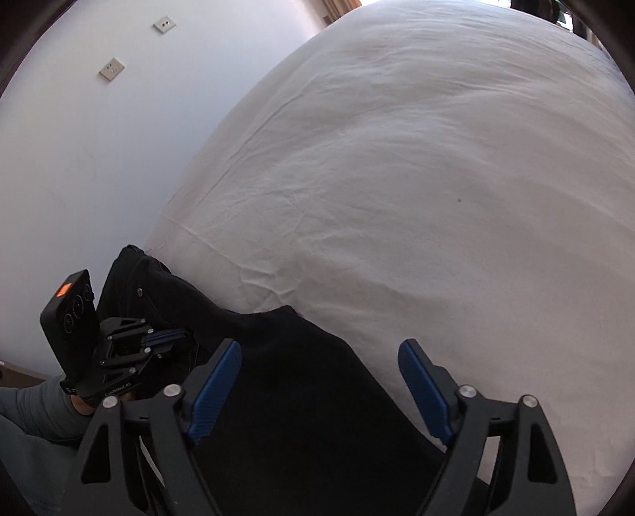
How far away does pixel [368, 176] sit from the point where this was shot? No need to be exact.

about 18cm

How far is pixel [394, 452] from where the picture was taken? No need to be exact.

about 10cm

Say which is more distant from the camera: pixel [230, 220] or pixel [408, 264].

pixel [230, 220]

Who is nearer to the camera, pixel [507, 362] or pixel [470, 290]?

pixel [507, 362]

